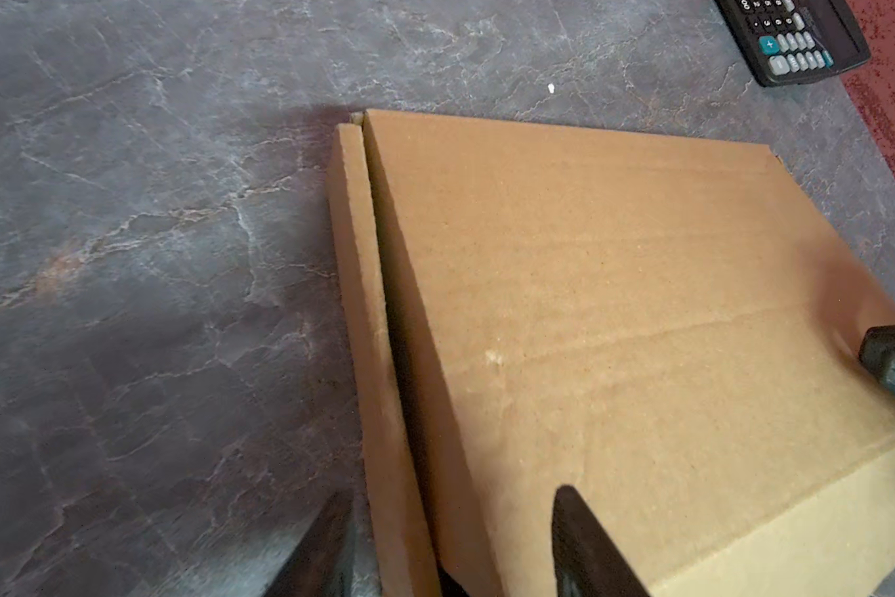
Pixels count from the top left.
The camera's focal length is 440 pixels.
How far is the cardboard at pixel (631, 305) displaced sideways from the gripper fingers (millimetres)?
right by 69 millimetres
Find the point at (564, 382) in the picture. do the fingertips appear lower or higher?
lower
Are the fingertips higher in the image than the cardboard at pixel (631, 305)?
no
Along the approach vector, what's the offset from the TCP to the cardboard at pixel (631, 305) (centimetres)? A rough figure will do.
8 centimetres
